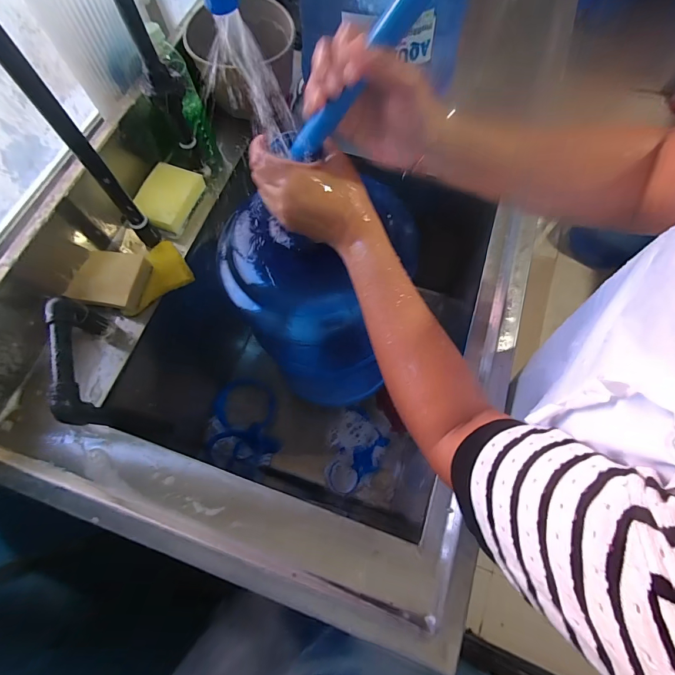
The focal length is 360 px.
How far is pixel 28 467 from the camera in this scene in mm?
442

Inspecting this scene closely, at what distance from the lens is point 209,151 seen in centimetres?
60.3

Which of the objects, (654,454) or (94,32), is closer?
(654,454)

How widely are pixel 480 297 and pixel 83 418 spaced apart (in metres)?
0.517

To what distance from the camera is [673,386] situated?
174 millimetres

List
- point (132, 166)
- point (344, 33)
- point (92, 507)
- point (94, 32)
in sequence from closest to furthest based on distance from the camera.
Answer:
point (344, 33) → point (92, 507) → point (94, 32) → point (132, 166)

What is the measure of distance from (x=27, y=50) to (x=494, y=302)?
2.454ft

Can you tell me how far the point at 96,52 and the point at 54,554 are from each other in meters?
0.790

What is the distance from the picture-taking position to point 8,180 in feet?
1.719

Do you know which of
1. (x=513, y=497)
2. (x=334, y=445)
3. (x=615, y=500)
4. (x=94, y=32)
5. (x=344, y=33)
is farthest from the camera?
(x=334, y=445)

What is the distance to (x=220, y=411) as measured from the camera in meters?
0.840

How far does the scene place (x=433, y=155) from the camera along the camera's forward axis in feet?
1.060

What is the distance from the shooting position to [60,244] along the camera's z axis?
0.484 meters

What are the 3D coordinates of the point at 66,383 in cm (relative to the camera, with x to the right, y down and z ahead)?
(-29.1, 5.0, 38.9)

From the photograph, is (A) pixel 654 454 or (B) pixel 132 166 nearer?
(A) pixel 654 454

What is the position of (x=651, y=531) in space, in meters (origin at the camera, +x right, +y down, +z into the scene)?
(0.136, 0.084, 0.157)

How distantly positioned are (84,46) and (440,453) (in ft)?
2.219

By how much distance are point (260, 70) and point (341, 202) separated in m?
0.116

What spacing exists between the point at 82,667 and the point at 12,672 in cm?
7.5

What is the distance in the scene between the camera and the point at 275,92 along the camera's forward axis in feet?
0.884

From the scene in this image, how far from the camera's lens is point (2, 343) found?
44.3cm

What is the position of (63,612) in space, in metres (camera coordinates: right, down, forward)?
(-0.405, 0.407, 0.535)

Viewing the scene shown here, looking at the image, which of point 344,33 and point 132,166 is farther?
point 132,166
